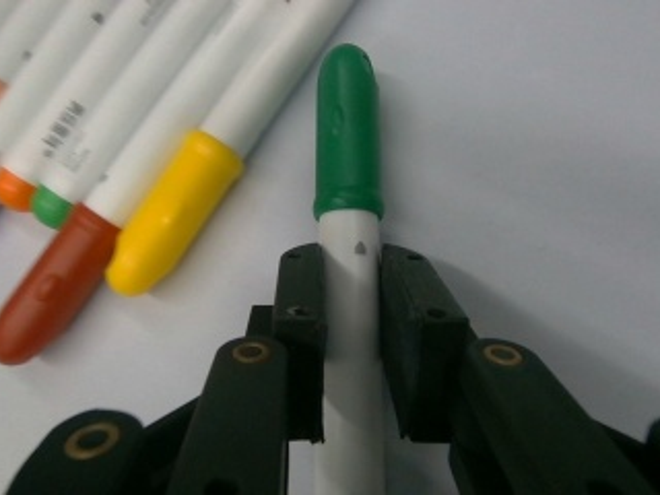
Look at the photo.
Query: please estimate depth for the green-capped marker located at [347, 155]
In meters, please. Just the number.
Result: 0.093
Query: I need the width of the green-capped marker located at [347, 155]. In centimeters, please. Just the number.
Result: 1.3
